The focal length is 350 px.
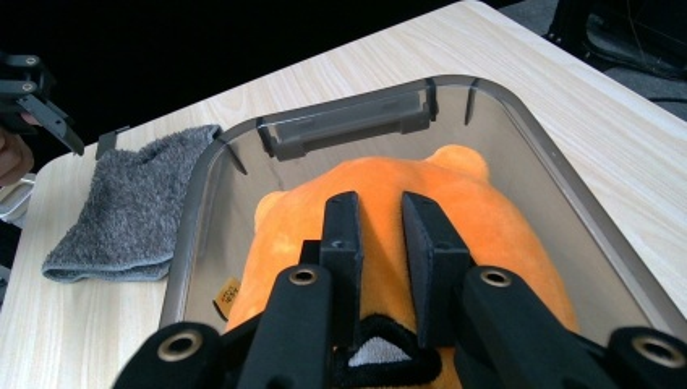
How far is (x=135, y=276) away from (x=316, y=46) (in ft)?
2.787

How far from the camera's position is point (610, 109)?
1.051 ft

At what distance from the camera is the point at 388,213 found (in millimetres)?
100

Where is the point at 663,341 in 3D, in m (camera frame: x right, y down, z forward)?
(0.050, 0.022, 0.054)

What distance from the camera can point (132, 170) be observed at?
1.098 feet

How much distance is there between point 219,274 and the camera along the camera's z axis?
0.518 feet

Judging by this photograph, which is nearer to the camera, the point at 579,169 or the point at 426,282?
the point at 426,282

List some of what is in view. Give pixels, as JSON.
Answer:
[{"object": "orange fabric", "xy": [454, 211]}]

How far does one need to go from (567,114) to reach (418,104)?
21.6 cm

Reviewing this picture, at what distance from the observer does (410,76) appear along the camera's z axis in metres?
0.401

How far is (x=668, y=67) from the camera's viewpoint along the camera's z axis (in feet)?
4.072

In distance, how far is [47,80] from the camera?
236 millimetres

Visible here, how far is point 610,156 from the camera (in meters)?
0.290

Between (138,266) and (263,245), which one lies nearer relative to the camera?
(263,245)

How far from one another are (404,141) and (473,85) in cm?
5.0

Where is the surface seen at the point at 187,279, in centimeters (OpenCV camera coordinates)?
(-6.2, 3.3, 13.9)

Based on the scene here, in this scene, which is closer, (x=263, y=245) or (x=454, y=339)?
(x=454, y=339)

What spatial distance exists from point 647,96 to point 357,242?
162.1 cm
